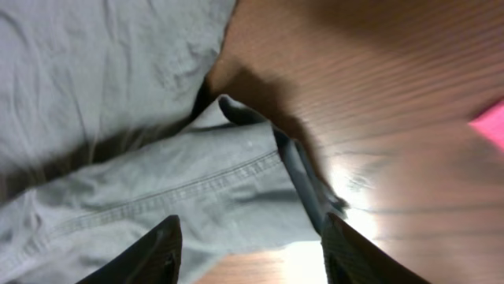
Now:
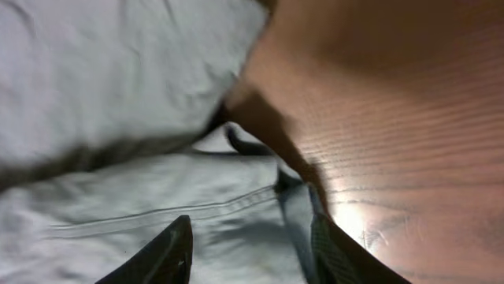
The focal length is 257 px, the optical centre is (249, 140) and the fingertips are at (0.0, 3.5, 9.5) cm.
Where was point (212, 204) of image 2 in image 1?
[221, 174]
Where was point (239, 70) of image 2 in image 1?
[219, 46]
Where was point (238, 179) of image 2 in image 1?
[239, 148]
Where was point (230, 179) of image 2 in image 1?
[232, 149]
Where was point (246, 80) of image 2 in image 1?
[226, 55]
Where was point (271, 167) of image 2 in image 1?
[267, 132]
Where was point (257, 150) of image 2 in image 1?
[250, 117]
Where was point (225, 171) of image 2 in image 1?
[226, 143]
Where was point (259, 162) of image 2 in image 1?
[255, 129]
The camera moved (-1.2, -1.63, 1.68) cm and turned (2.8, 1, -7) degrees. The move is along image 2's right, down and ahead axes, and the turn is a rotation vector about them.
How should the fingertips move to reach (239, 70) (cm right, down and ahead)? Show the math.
Same point in image 1: (219, 46)
Lens distortion: small
With the camera's turn undone = (219, 46) rotated by (-2.8, -1, 7) degrees = (226, 57)
Disparity in x = 226 - 239 = -13 px
Pixels from centre = 226 - 249 = -23 px
Depth = (focal length * move right - pixels from centre * move ahead) / disparity = (257 * (-1.2) - (-23) * 1.68) / (-13) = (-308.4 - (-38.64)) / (-13) = -269.76 / (-13) = 20.8 cm
Right of the camera = (x - centre x) * depth / focal length = (239 - 249) * 20.8 / 257 = -0.8 cm
Down from the camera = (y - centre y) * depth / focal length = (70 - 140) * 20.8 / 257 = -5.7 cm
From the fingertips = (right, down, depth) - fingertips = (-0.8, -5.7, 20.8) - (0.0, 3.5, 9.5) = (-0.8, -9.2, 11.3) cm
Would the fingertips close on that exact spot? no
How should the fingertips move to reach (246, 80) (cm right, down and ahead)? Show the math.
Same point in image 1: (226, 55)
Lens distortion: small, but there's too little parallax to triangulate reliably
Depth by eye: about 20.1 cm
Right of the camera = (x - centre x) * depth / focal length = (246 - 249) * 20.1 / 257 = -0.2 cm
Down from the camera = (y - centre y) * depth / focal length = (80 - 140) * 20.1 / 257 = -4.7 cm
From the fingertips = (right, down, depth) - fingertips = (-0.2, -4.7, 20.1) - (0.0, 3.5, 9.5) = (-0.2, -8.2, 10.6) cm
Would the fingertips close on that exact spot? no
